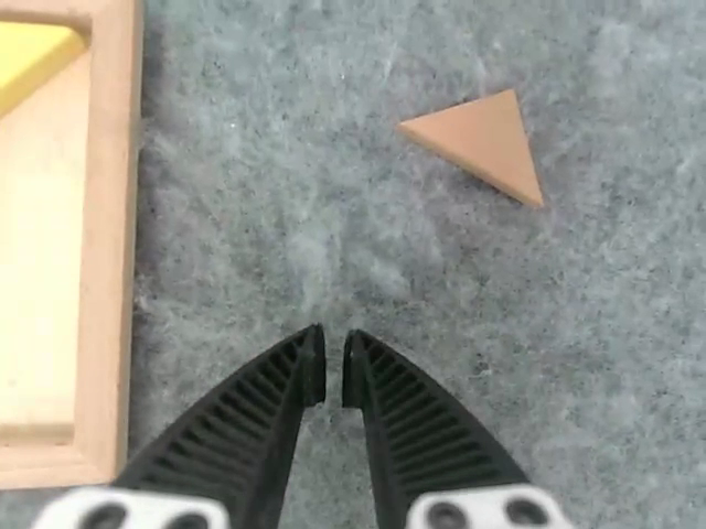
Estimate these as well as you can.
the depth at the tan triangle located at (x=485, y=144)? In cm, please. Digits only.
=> 14.1
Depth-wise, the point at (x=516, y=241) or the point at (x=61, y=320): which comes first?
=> point at (x=61, y=320)
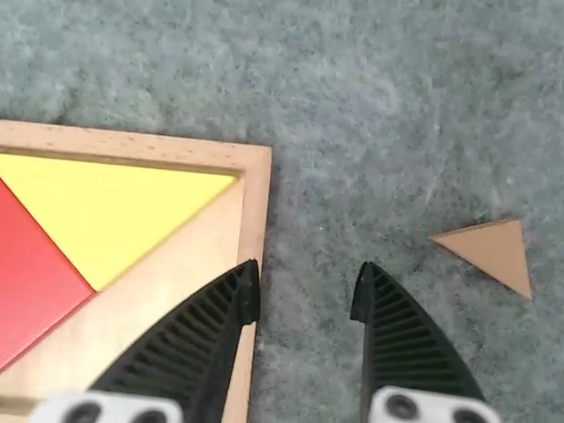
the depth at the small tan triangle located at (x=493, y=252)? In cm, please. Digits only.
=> 16.2
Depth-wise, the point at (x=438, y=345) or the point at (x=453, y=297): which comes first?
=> point at (x=438, y=345)
